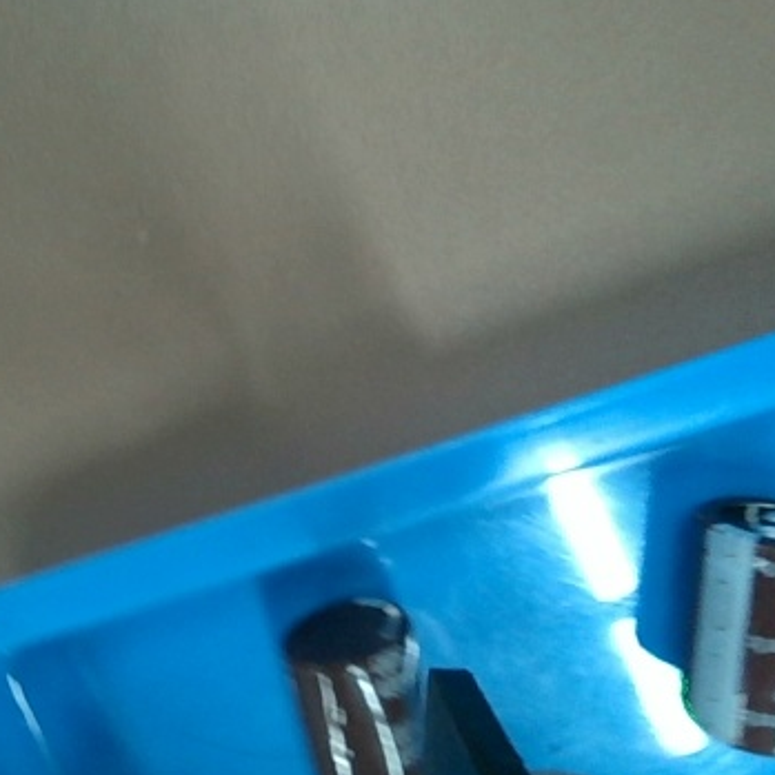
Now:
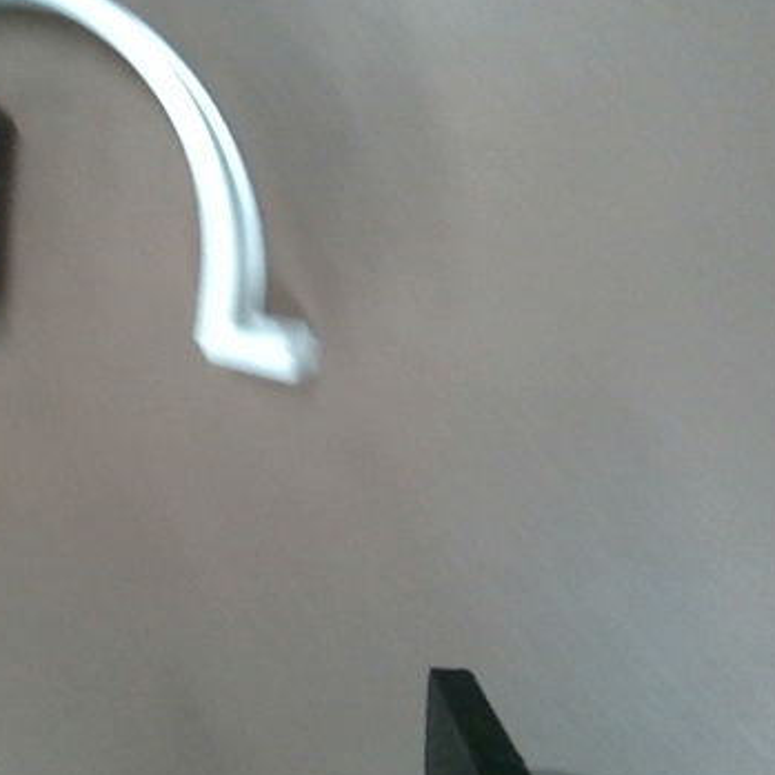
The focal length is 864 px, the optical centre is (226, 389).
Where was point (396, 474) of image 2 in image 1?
out of view
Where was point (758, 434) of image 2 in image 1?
out of view
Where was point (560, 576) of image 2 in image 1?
out of view
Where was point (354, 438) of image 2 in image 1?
out of view
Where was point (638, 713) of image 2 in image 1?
out of view
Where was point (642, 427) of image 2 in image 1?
out of view
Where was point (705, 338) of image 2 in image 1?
out of view
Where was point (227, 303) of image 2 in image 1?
out of view
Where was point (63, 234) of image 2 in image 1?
out of view
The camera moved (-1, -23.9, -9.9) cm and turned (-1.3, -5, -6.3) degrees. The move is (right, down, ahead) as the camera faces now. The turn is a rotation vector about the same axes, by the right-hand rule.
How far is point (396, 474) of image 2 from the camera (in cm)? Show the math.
Same point in image 1: out of view, so can't triangulate
Depth by eye ~ 24.5 cm
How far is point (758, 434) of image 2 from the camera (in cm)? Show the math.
Same point in image 1: out of view, so can't triangulate
Depth by eye ~ 22.1 cm
